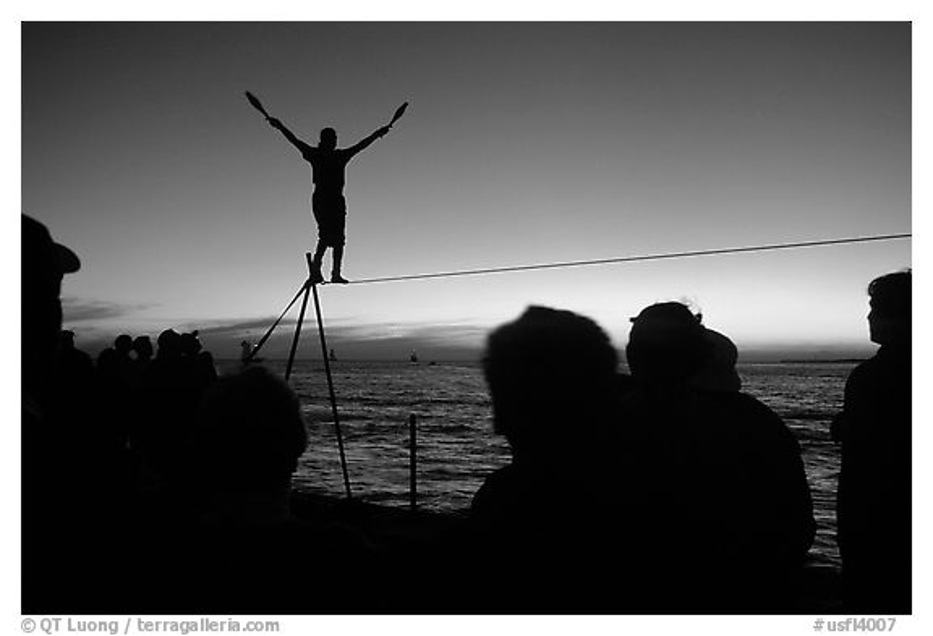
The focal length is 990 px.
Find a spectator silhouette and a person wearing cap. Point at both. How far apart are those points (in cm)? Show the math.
Spectator silhouette: at (57, 455), depth ≈ 215.6 cm
Person wearing cap: at (713, 468), depth ≈ 239.7 cm
Difference in the image plane ≈ 148.4 cm
Depth difference = 239.7 - 215.6 = 24.1 cm
Distance = √(difference in the image plane² + depth difference²) = √(148.4² + 24.1²) = 150.3 cm
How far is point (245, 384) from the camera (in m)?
2.144
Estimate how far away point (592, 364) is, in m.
2.016
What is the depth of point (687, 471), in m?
2.383
